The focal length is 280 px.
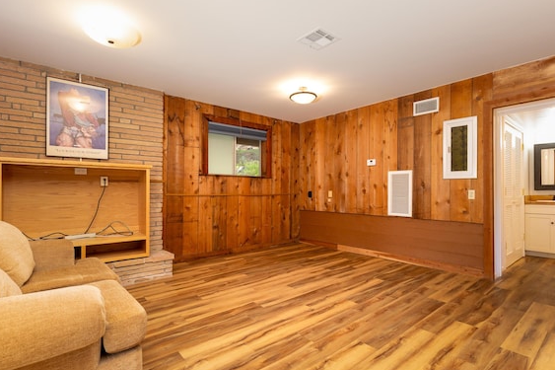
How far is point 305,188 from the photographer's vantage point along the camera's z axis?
601 cm

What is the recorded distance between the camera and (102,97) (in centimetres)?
375

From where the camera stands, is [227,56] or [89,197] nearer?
[227,56]

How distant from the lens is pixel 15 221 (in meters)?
3.26

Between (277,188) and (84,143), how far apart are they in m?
3.33

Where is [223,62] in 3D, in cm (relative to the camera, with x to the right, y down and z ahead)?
(-63, -143, 325)

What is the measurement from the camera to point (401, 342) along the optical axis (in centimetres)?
200

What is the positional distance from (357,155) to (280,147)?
164 centimetres

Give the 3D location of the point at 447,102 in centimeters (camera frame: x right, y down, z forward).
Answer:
(241, -117, 383)

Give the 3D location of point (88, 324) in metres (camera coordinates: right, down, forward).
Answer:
(-0.78, 0.58, 1.17)

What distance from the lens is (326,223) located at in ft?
18.0

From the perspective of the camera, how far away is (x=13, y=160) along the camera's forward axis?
2.86 m

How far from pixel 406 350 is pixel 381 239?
280cm

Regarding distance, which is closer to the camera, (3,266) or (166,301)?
(3,266)

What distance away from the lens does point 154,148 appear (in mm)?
4169

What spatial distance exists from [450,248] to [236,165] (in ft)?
12.2

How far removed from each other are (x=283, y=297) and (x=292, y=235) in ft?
10.3

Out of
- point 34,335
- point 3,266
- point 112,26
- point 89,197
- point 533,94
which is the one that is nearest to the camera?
point 34,335

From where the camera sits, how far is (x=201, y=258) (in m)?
4.67

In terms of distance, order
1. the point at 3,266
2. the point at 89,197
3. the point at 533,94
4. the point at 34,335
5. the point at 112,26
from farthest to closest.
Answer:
the point at 89,197 → the point at 533,94 → the point at 112,26 → the point at 3,266 → the point at 34,335

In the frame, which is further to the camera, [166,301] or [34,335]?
[166,301]

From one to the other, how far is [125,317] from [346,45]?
2.90 metres

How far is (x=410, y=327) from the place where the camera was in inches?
87.7
